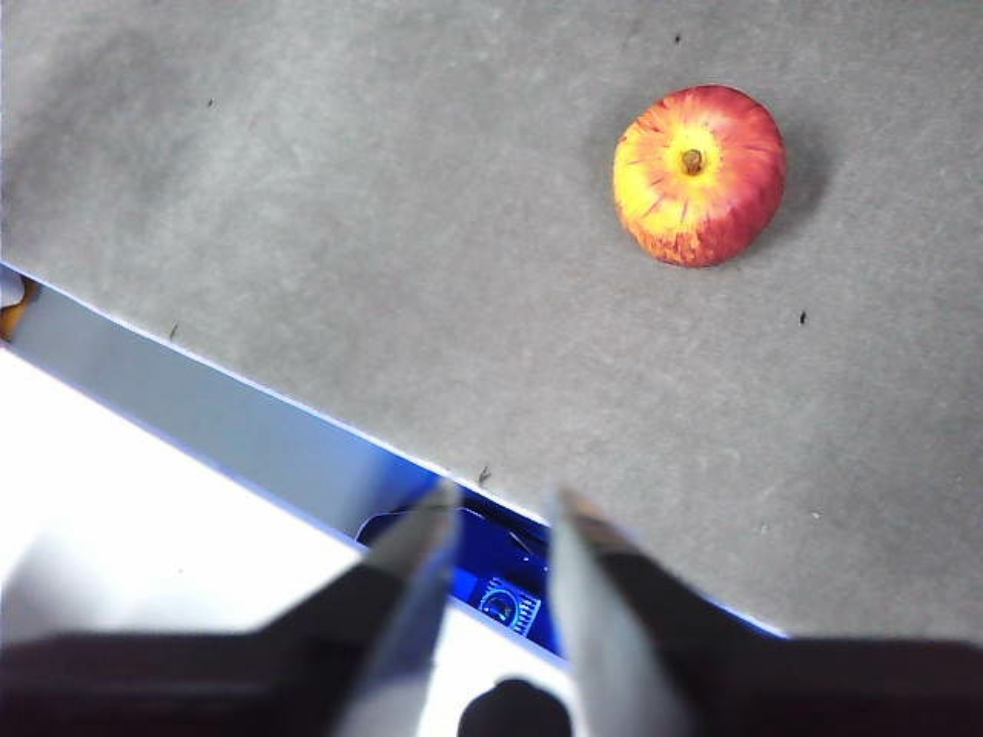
**Question:** Along the approach axis, how far is the apple at pixel (701, 157) ahead of the jaws?
**Answer:** Approximately 17.6 centimeters.

**Question:** what's the side-to-side gap from the fingers to the apple at pixel (701, 157)
**Answer:** For the apple at pixel (701, 157): 8.0 centimeters to the right.

